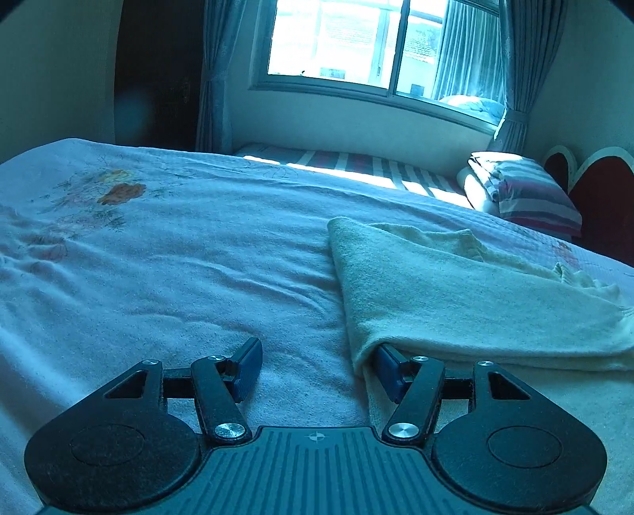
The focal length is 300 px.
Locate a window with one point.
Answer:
(357, 44)

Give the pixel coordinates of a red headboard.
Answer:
(602, 198)

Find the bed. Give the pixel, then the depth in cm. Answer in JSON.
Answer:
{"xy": [198, 258], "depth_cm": 21.3}

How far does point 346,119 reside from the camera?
65.09 inches

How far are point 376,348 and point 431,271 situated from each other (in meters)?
0.093

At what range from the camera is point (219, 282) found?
0.194 meters

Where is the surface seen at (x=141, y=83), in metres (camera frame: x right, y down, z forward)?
(-1.310, -1.428, 1.570)

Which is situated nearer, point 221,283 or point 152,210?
point 221,283

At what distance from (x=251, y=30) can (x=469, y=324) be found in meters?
2.015

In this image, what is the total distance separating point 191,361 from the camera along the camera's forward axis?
0.140m

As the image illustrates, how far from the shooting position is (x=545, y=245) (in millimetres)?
350

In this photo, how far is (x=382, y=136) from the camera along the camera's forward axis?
1686mm

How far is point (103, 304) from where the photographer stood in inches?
6.20

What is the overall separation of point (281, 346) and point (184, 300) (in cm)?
7.1

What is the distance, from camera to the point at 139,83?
1.570m

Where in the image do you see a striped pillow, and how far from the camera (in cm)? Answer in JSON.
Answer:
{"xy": [527, 190], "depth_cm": 103.0}

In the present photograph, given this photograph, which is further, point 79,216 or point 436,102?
point 436,102

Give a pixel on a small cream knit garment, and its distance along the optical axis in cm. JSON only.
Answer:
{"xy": [456, 293], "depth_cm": 19.0}

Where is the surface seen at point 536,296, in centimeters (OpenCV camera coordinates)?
(18.7, 1.8, 20.3)

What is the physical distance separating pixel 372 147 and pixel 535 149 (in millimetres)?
1136

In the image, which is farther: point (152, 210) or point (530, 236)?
point (530, 236)

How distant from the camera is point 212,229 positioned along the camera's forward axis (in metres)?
0.251
